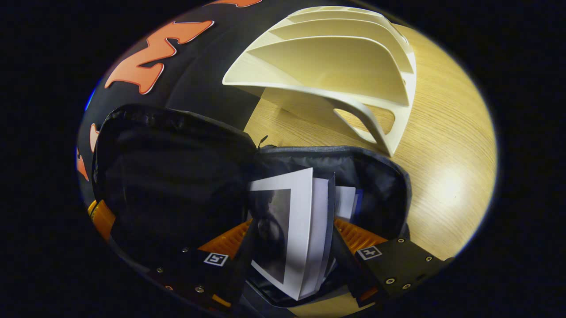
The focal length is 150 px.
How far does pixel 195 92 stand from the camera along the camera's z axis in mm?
312

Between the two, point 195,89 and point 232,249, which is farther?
point 195,89

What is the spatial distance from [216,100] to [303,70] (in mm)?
307

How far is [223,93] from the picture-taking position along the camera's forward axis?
37.5cm

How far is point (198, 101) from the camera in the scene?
33.7cm

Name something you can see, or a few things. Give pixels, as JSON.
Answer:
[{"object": "black schoolbag", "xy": [391, 185]}, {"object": "wooden table", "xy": [441, 154]}, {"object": "cream bookshelf", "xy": [336, 62]}]

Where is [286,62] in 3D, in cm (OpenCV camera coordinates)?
(0.4, -19.2, 18.3)

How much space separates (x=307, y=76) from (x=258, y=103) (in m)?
0.314

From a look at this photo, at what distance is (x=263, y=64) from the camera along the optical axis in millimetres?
188

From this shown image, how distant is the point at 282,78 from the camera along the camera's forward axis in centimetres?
22.1

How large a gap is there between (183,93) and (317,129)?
394 mm

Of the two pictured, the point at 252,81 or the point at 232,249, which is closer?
the point at 232,249

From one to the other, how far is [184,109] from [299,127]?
34.7 centimetres

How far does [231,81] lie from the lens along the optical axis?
17.3 cm

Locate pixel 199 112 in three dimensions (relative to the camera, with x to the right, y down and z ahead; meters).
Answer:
(-0.264, -0.176, 0.361)

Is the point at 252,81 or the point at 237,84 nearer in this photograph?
the point at 237,84

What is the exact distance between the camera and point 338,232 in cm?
9.8

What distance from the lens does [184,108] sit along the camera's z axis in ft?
1.045
